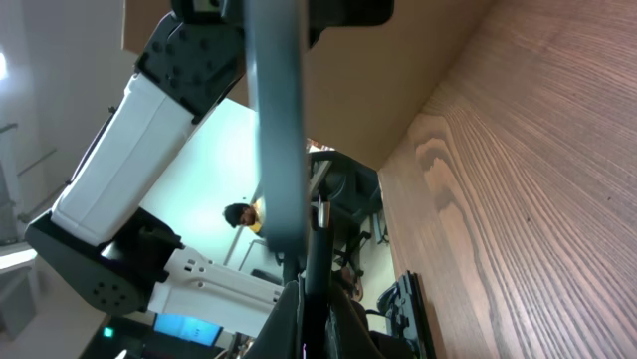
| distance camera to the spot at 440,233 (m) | 0.516 |
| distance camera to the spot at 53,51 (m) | 2.267 |
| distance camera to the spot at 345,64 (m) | 0.716 |
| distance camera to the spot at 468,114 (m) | 0.571 |
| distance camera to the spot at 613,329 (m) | 0.257 |
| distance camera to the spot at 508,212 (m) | 0.401 |
